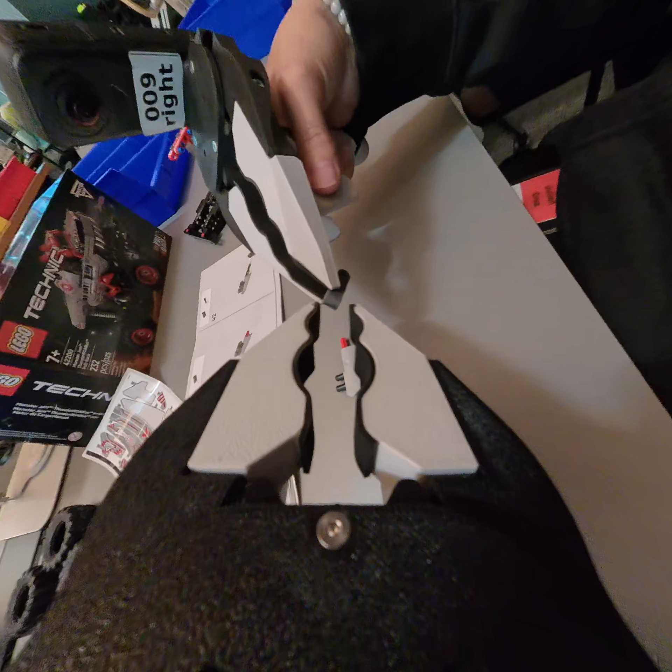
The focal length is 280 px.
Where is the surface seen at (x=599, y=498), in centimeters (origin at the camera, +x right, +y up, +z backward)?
(11.9, -7.4, -12.7)

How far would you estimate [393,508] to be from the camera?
5.4 centimetres

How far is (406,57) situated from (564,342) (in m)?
0.200

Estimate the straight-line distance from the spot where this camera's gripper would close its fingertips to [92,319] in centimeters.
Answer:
32.2

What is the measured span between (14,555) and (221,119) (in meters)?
0.571

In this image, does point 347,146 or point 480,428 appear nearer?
point 480,428

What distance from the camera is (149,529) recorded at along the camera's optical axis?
0.053 metres

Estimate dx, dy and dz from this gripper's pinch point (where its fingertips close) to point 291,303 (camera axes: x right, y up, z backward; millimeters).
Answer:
(-43, 17, -120)

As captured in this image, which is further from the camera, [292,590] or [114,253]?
[114,253]

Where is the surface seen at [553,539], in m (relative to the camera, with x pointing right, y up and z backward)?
(0.040, -0.038, -0.052)

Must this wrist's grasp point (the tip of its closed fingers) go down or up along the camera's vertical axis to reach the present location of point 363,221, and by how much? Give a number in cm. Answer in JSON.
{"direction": "up", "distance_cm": 9.4}

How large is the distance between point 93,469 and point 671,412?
1.697ft

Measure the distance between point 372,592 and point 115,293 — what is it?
1.404 feet

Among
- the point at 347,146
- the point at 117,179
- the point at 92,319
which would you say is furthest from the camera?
the point at 117,179

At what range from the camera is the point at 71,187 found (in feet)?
1.152

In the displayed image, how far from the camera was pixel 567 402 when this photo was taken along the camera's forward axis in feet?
0.475

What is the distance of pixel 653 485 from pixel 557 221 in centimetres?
18.8

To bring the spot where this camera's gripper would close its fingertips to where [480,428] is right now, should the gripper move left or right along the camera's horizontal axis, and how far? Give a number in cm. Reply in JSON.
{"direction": "right", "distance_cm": 3.7}

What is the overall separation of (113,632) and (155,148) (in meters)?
0.753

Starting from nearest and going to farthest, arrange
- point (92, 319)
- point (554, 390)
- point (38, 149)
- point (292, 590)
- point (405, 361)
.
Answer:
point (292, 590), point (405, 361), point (554, 390), point (92, 319), point (38, 149)

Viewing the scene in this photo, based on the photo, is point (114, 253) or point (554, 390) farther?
point (114, 253)

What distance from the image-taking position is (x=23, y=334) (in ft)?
0.867

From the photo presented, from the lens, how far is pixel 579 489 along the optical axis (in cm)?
13.2

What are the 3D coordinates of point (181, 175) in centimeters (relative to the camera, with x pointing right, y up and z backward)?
(-29.0, 30.2, -53.0)

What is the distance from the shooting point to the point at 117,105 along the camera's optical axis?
153 millimetres

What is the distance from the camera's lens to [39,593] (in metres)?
0.271

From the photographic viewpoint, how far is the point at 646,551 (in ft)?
0.379
